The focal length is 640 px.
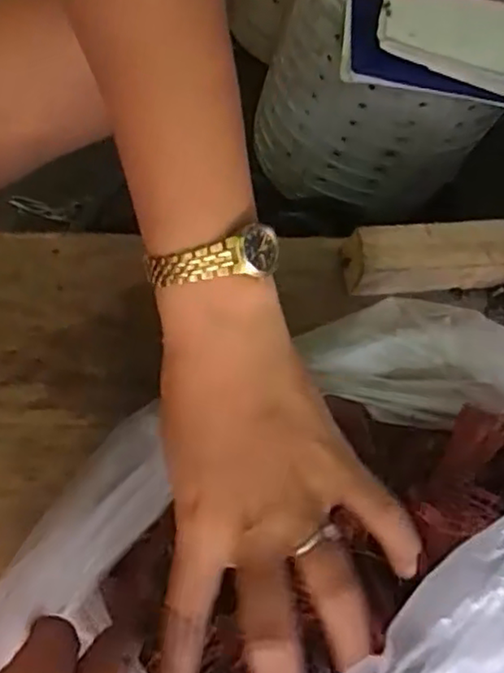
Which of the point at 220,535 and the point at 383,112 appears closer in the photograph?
the point at 220,535

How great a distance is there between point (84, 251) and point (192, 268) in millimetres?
204

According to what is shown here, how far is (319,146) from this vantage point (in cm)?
74.9

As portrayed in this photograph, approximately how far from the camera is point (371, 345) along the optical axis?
1.145 feet

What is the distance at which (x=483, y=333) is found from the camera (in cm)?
31.6

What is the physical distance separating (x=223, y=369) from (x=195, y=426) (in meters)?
0.028

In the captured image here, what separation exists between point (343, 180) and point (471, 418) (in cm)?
51.3

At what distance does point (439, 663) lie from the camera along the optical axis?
0.237 meters

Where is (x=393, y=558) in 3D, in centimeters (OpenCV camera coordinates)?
(5.5, 8.4, 28.3)

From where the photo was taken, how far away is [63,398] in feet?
1.325

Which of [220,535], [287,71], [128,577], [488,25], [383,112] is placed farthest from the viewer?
[287,71]

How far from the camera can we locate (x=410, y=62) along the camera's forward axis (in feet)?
1.796

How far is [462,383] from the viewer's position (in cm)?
34.3

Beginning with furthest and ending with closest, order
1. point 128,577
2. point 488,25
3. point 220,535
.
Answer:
point 488,25 > point 128,577 > point 220,535

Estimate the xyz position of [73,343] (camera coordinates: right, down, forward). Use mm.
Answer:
(-117, 1, 415)

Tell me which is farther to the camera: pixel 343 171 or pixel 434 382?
pixel 343 171

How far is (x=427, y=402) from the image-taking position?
0.347m

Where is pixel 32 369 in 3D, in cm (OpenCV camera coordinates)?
(-14.0, 1.8, 40.5)

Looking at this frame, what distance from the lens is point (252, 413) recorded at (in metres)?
0.275

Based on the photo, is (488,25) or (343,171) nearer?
(488,25)

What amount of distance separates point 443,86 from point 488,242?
17.6 cm

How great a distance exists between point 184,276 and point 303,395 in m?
0.073

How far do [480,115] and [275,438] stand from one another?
0.542 m
